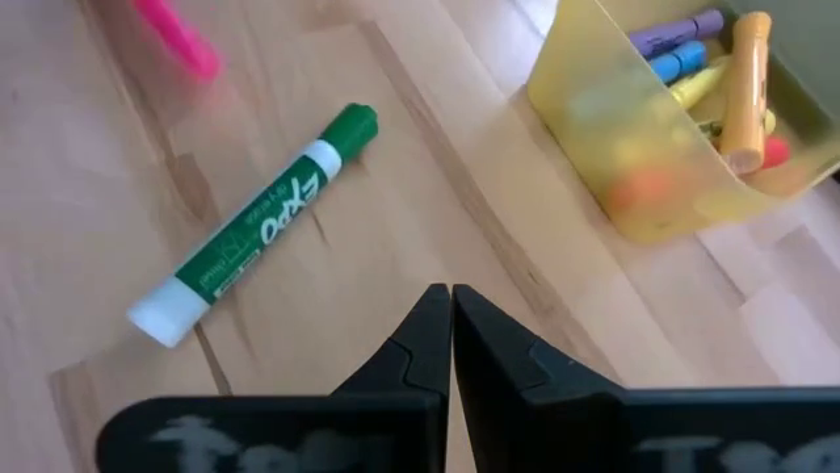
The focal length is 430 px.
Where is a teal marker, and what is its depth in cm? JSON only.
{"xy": [167, 313], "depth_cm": 13.6}
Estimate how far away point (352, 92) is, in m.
0.20
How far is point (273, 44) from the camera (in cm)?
20.4
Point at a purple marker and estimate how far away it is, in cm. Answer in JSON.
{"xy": [660, 38], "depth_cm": 25.0}
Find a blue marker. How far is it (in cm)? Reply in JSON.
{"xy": [677, 63], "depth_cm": 24.5}
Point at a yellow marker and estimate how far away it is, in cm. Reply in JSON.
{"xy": [696, 86], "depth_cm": 24.3}
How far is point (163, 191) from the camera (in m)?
0.17
